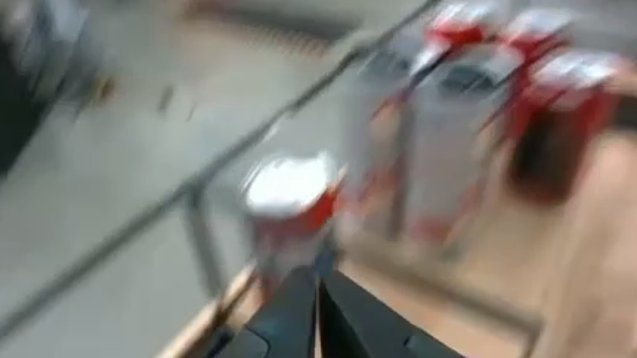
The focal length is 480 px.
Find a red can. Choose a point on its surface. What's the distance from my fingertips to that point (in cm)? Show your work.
Where the fingertips would meet: at (316, 288), depth ≈ 11.0 cm
Red can: at (568, 98), depth ≈ 36.2 cm
Forward = object depth - fingertip depth = 36.2 - 11.0 = 25.2 cm
Right of the fingertips ≈ 21.6 cm
Down from the fingertips ≈ -10.0 cm
Straight-line distance = sqrt(forward^2 + right^2 + down^2) = sqrt(25.2^2 + 21.6^2 + (-10.0)^2) = 34.7 cm
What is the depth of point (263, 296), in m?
0.340
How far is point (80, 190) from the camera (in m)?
2.058
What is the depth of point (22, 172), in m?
2.204
